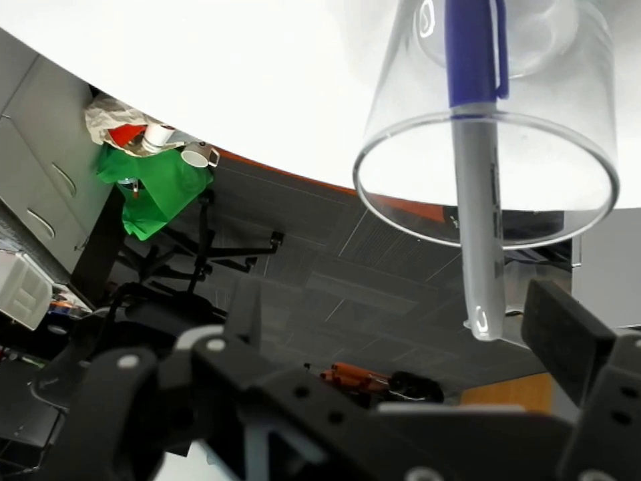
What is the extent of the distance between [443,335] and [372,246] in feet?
4.022

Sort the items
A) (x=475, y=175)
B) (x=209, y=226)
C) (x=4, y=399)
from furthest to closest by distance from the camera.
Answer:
(x=4, y=399) → (x=209, y=226) → (x=475, y=175)

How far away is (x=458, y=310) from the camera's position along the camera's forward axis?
2.717 m

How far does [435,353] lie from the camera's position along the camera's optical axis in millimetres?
3612

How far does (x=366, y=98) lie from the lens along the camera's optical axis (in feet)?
0.841

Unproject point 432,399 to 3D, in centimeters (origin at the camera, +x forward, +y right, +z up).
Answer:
(443.0, 99.5, -142.5)

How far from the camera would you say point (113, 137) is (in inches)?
58.37

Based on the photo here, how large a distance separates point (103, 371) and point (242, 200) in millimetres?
2059

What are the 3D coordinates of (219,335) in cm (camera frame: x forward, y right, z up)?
(11.9, -2.5, -2.3)

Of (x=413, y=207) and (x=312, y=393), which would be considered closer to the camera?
(x=312, y=393)

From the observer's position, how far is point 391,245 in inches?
86.20

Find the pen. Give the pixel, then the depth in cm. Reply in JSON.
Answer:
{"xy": [479, 200], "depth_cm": 16.8}

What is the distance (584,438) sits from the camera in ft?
0.259

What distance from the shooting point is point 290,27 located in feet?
0.737

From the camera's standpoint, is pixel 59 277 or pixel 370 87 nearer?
pixel 370 87

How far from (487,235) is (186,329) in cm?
208.4

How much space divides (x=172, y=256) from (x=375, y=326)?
4.773ft

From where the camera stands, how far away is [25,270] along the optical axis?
1.547 meters
